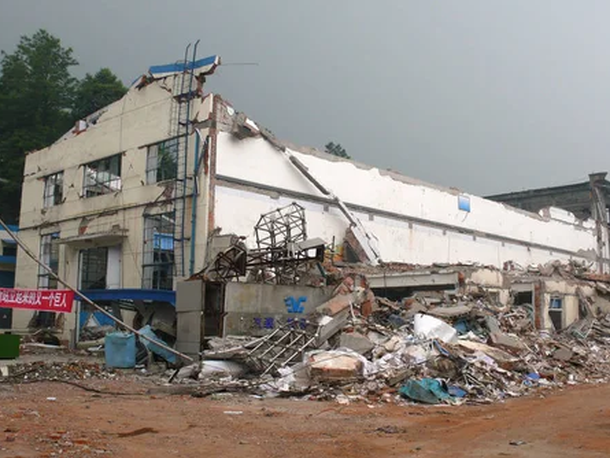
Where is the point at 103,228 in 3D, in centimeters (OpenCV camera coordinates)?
(-757, -3, 2435)

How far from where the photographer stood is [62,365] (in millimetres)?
14349

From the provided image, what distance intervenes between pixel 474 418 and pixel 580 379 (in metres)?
6.40

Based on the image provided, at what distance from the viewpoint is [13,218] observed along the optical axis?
40.6 metres

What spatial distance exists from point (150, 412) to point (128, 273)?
14.6 meters

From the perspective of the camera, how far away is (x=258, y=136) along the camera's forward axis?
74.9 ft

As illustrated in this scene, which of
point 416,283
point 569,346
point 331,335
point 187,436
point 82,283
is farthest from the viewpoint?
point 82,283

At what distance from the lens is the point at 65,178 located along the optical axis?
2681cm

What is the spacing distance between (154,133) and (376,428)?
17.2 m

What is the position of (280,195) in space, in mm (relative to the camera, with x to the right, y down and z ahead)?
(-888, -1204, 23360)

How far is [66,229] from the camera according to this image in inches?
1026

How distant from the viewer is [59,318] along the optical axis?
25432mm

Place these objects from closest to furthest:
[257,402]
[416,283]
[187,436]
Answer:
[187,436]
[257,402]
[416,283]

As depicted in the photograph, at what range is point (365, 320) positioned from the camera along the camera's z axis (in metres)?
15.5

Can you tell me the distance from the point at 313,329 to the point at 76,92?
34.2 metres

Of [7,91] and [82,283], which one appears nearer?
[82,283]

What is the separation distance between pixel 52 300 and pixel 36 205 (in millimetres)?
13321

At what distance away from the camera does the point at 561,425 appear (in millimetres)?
8260

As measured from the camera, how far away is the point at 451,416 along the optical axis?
9.59 m

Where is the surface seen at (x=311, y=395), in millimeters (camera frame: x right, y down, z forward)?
(118, 2909, 11401)

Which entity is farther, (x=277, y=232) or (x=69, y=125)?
(x=69, y=125)

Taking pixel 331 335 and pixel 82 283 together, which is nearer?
pixel 331 335

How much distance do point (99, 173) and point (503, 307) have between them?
16115 millimetres
